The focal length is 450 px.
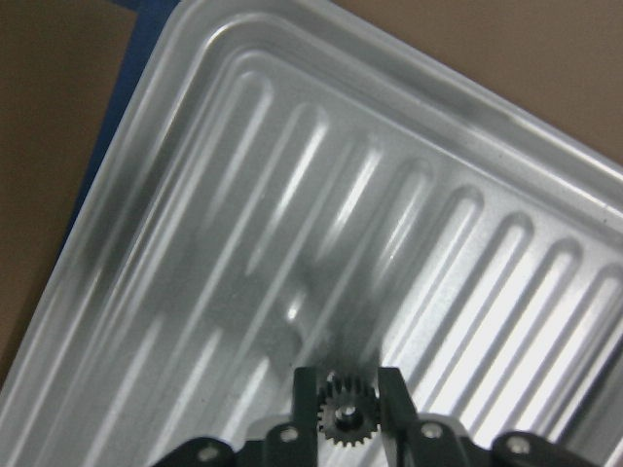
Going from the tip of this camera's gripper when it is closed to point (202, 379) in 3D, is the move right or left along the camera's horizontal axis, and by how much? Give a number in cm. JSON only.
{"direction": "left", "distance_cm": 5.1}

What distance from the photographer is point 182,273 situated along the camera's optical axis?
0.155m

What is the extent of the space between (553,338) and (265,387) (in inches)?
4.18

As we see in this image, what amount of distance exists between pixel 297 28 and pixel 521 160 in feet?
0.283

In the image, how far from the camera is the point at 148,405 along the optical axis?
162mm

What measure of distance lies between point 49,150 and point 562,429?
8.23 inches

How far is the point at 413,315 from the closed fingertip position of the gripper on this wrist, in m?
0.037

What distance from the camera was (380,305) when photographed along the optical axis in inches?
6.31

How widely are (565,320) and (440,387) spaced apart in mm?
51

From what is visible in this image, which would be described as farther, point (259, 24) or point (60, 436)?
point (60, 436)

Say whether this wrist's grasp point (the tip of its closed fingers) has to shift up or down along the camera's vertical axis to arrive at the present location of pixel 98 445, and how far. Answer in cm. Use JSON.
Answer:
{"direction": "down", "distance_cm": 1.9}

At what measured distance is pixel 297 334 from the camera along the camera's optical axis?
0.527 feet

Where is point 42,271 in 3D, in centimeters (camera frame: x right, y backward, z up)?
(-9.4, -15.6, -1.3)

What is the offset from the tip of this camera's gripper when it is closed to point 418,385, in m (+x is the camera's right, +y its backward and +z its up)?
(0.026, -0.005, 0.002)

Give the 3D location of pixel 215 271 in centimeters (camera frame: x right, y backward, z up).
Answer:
(-3.4, -15.6, -1.3)

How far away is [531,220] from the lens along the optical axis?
0.158 metres

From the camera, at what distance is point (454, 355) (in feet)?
0.539

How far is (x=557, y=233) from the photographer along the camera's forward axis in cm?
15.9

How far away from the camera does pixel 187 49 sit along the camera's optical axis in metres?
0.139

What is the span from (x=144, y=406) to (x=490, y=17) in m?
0.179

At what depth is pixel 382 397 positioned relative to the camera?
13.5 cm

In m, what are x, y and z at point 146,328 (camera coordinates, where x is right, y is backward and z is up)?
(-0.058, -0.158, -0.033)

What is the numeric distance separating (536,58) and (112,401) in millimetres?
188
